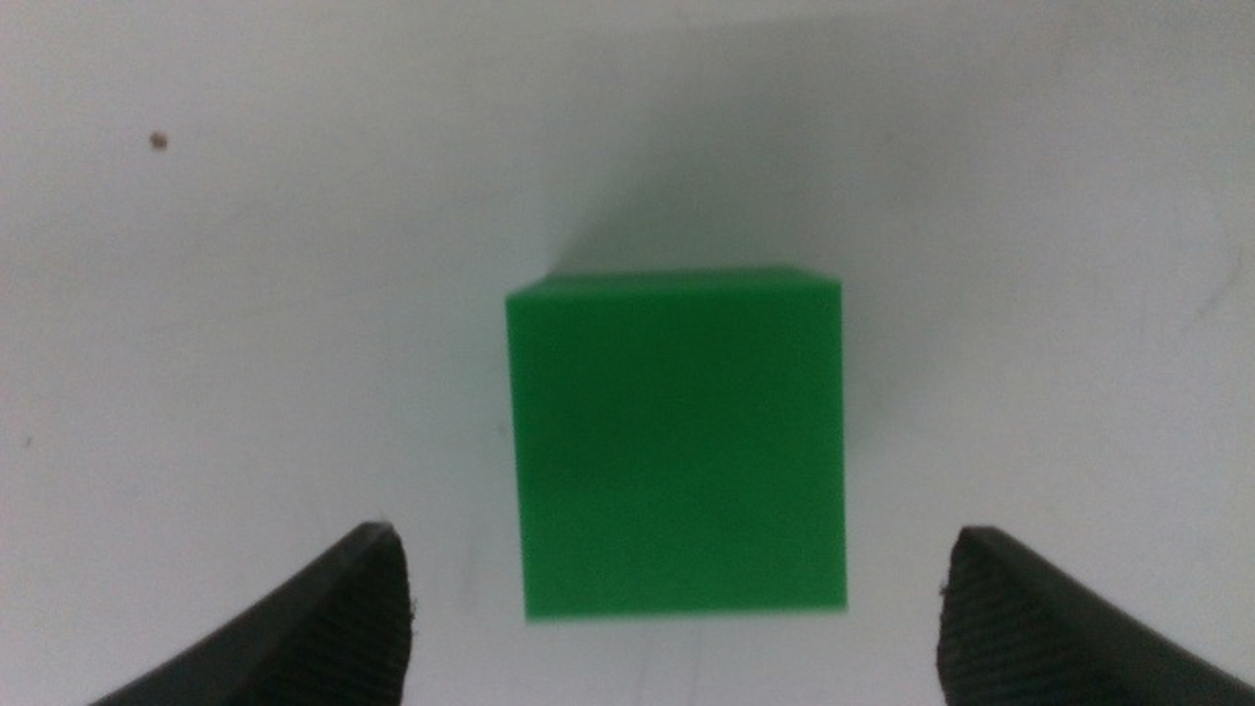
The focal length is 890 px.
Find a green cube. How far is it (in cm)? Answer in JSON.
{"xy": [675, 450], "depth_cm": 13.7}
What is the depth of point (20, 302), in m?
0.180
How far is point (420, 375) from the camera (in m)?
0.180
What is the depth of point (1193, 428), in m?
0.180
